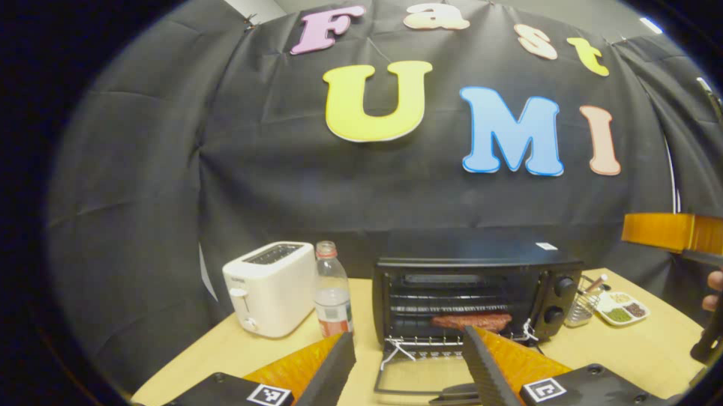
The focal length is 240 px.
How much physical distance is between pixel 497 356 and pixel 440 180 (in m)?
0.630

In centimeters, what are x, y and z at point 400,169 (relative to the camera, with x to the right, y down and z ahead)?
(11.2, -11.1, 68.5)

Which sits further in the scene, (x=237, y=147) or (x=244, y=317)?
(x=237, y=147)

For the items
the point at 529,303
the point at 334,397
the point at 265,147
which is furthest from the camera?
the point at 265,147

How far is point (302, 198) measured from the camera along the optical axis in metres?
0.738

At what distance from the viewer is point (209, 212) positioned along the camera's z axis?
776 millimetres

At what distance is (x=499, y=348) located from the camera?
0.292ft

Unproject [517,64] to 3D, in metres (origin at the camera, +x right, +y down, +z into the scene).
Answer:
(0.521, -0.601, 0.591)

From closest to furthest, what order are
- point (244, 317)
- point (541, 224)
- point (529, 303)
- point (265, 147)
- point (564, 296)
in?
point (564, 296) → point (529, 303) → point (244, 317) → point (541, 224) → point (265, 147)

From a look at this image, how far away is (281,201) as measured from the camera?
749 millimetres

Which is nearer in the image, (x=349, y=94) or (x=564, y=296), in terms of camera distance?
(x=564, y=296)

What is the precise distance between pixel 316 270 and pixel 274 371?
29.3 cm

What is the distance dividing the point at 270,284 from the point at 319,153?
0.464 m

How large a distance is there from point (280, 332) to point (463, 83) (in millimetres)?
925

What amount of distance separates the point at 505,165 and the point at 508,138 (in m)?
0.099

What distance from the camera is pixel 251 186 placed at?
76.1 cm

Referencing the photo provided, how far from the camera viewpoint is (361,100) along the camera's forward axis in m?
0.694

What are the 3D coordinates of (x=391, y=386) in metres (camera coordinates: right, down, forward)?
(0.032, 0.325, 0.269)

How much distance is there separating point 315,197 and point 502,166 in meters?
0.578

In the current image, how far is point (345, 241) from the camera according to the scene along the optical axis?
28.65 inches

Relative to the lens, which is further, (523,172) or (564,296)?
(523,172)

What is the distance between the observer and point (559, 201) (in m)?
0.584

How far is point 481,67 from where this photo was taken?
619mm
